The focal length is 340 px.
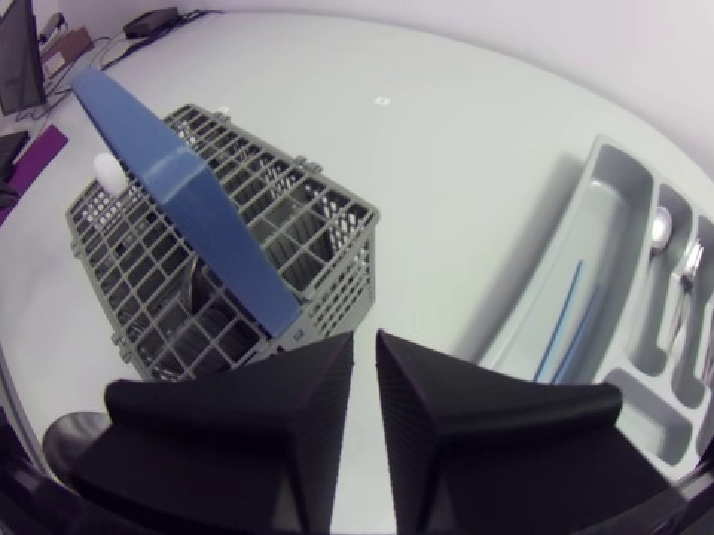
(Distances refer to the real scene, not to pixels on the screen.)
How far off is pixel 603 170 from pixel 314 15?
0.670m

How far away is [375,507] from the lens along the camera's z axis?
0.202m

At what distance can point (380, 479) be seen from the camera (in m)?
0.213

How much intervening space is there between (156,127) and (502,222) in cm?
30.2

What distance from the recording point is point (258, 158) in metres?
0.184

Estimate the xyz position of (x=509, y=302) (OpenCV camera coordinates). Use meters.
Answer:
(0.130, 0.031, 0.269)

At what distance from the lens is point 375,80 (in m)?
0.439

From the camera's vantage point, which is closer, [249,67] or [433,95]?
[433,95]

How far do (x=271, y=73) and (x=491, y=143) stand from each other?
0.365 meters

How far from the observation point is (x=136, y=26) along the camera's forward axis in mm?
711

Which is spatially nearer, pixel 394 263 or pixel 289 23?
pixel 394 263

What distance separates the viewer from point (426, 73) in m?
0.442

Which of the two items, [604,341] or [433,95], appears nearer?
[604,341]

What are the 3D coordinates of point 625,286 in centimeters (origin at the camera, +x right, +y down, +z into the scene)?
(22.8, 1.9, 22.2)

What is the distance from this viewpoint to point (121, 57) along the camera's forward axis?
0.671 metres

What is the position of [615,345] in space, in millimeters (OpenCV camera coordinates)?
(191, 61, 194)

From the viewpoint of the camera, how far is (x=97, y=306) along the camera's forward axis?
0.970 feet

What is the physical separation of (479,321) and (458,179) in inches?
6.16

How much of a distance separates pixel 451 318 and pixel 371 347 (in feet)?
0.228

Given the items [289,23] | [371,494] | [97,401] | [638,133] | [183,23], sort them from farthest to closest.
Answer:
[183,23], [289,23], [638,133], [97,401], [371,494]

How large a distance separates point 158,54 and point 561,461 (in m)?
0.980

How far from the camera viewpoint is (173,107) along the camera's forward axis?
46.4cm

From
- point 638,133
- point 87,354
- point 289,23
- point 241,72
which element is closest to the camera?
point 87,354
